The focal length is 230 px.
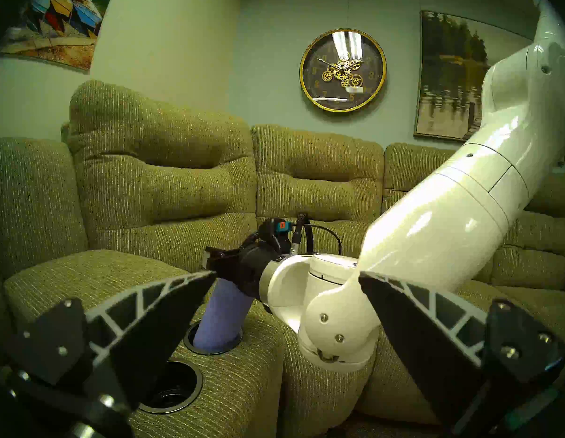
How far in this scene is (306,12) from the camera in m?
1.493

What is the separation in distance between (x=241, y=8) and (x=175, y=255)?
6.899 ft

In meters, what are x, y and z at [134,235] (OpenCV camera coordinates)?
(-0.448, 0.051, 0.659)

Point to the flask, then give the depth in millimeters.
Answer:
(223,313), 363 millimeters

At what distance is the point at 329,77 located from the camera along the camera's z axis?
4.904 ft

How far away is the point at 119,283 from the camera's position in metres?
0.383

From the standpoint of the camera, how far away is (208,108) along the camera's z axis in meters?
1.602

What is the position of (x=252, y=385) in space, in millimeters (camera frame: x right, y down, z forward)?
(-46, 255, 328)

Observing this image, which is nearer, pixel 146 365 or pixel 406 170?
pixel 146 365

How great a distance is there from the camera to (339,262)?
199 mm

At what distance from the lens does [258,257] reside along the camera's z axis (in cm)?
30.2

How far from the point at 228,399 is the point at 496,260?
1310 millimetres

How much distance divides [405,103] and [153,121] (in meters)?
1.495

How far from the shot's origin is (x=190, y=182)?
2.683 ft

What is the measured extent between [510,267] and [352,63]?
1.536 meters

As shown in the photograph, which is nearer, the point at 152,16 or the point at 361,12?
the point at 152,16

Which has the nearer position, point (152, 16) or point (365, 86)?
point (152, 16)

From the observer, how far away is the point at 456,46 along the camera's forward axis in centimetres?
117.6
